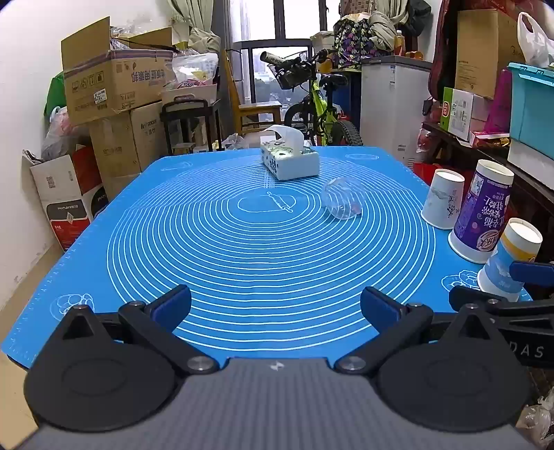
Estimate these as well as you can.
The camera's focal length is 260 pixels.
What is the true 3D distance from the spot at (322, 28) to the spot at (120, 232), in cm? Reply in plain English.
In the real scene, the spot at (322, 28) and the spot at (120, 232) are separated by 314.6cm, point to point.
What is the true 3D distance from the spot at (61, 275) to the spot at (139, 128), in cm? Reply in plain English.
In the real scene, the spot at (61, 275) and the spot at (139, 128) are separated by 69.7cm, point to point.
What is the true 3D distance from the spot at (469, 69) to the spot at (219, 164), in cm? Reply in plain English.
In the real scene, the spot at (469, 69) and the spot at (219, 164) are separated by 110.4cm, point to point.
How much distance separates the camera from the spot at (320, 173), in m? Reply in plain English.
In camera coordinates, the spot at (320, 173) has a depth of 0.529m.
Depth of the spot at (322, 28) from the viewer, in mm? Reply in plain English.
Looking through the camera, the spot at (322, 28) is about 2344mm away.
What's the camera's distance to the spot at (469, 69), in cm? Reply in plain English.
Seen from the camera, the spot at (469, 69) lies at a depth of 72.3cm.
